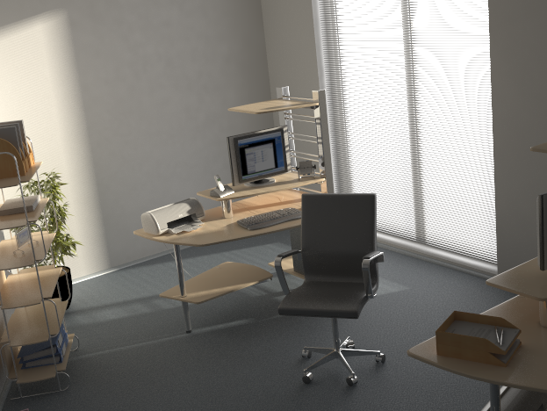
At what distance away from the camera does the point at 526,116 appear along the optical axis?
5.34 meters

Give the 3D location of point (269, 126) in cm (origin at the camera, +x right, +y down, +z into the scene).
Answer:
(-4, -81, 788)

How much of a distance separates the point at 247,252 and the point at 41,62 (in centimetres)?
243

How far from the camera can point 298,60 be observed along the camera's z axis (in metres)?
7.32

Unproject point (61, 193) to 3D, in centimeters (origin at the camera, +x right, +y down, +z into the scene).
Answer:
(-167, -10, 622)

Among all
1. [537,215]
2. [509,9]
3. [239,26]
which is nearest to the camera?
[537,215]

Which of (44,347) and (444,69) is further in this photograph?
(444,69)

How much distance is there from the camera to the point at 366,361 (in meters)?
4.96

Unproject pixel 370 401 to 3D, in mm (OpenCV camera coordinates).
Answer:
(561, 1127, 4491)

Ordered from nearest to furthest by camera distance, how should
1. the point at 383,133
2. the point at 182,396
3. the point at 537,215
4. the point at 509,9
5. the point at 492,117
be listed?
the point at 537,215, the point at 182,396, the point at 509,9, the point at 492,117, the point at 383,133

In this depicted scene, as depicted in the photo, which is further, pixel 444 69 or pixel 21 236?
pixel 444 69

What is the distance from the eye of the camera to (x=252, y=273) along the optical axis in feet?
19.3

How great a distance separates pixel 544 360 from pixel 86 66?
476cm

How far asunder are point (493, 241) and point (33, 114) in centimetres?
385

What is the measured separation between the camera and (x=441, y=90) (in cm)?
618

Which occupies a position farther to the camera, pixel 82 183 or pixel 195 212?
pixel 82 183

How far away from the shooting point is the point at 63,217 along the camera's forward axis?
6346 millimetres

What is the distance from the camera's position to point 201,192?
5943 mm

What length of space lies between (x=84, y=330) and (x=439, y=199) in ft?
9.75

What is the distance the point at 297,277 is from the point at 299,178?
950 millimetres

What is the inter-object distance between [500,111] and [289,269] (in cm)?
207

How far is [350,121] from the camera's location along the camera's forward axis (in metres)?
7.20

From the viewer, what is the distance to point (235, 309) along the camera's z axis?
236 inches
